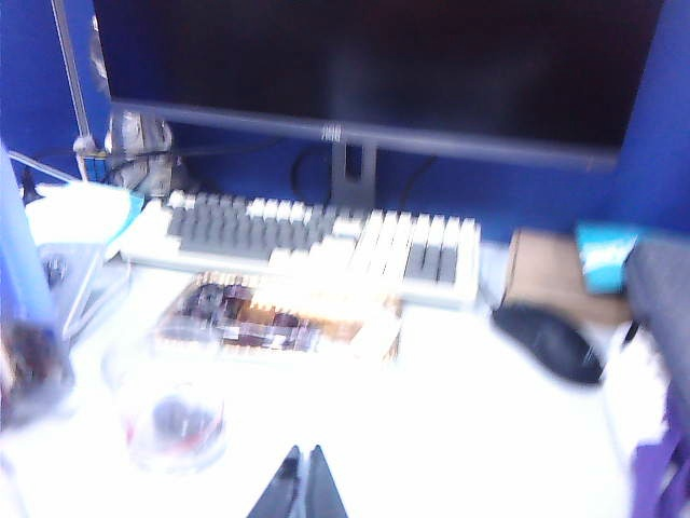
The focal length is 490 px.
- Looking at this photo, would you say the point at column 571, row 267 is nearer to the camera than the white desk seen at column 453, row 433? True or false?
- False
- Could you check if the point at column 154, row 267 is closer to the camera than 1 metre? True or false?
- True
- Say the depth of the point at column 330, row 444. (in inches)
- 15.3 inches
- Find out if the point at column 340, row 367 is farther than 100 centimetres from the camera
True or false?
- False
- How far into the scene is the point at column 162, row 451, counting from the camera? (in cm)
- 34.6 centimetres
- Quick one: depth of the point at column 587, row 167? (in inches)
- 20.5 inches
